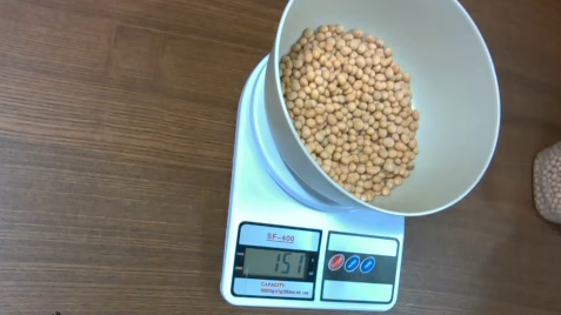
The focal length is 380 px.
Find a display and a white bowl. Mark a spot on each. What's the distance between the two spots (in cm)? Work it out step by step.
Display: pixel (282, 263), depth ≈ 28.9 cm
White bowl: pixel (421, 21), depth ≈ 27.7 cm
Gap across the image ≈ 20.5 cm
Depth gap = 28.9 − 27.7 = 1.2 cm
Total distance = √(gap across the image² + depth gap²) = √(20.5² + 1.2²) = 20.5 cm
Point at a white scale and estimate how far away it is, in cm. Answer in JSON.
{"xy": [312, 249], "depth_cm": 29.6}
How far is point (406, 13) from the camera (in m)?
0.28
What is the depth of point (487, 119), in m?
0.26
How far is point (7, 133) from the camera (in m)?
0.26
